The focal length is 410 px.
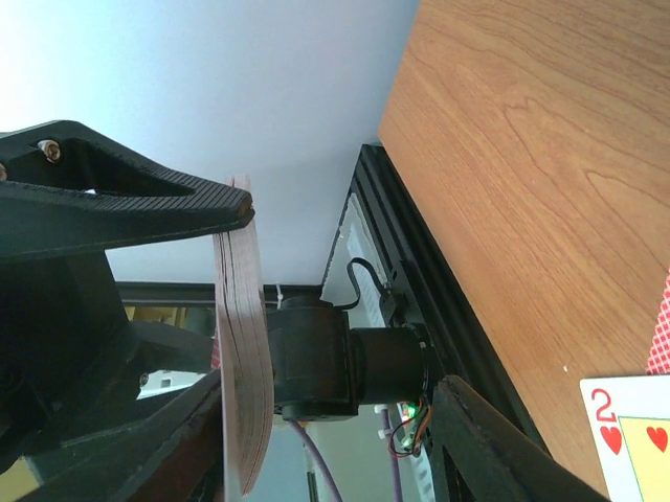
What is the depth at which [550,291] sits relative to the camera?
0.227 meters

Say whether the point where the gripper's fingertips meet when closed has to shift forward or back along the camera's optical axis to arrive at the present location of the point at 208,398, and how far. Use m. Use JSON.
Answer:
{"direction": "back", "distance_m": 0.020}

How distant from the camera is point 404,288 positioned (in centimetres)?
38.8

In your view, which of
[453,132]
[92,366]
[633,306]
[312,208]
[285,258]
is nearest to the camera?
[92,366]

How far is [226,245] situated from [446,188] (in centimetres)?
26.3

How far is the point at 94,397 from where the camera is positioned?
0.460 ft

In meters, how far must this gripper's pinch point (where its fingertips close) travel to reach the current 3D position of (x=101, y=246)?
0.069

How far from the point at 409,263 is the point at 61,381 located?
0.307 meters

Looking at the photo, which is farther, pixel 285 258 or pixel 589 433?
pixel 285 258

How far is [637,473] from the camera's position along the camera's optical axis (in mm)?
175

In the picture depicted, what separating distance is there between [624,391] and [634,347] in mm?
20

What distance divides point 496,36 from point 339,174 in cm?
31.4

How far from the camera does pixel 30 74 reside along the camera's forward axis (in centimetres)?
42.3

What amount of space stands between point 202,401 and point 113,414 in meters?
0.083

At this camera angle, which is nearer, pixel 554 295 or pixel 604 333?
pixel 604 333

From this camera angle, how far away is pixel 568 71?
0.222 m

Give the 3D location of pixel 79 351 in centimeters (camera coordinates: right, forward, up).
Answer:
(-9.5, 15.1, -3.8)

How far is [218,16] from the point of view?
415mm

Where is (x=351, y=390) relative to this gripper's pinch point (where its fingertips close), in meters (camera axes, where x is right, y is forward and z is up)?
(0.011, 0.208, -0.070)

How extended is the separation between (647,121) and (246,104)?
405 mm

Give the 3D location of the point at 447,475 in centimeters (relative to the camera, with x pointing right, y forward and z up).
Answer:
(2.2, 8.1, -4.5)

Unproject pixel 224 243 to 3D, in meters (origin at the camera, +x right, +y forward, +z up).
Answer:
(-0.029, 0.106, 0.002)

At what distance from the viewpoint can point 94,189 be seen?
0.442 feet

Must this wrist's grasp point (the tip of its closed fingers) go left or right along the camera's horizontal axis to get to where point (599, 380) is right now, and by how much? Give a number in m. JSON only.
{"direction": "right", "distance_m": 0.123}

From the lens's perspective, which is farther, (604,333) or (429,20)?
(429,20)

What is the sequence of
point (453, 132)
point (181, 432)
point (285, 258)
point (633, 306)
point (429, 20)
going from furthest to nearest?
1. point (285, 258)
2. point (429, 20)
3. point (453, 132)
4. point (633, 306)
5. point (181, 432)

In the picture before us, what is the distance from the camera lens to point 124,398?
5.69 inches
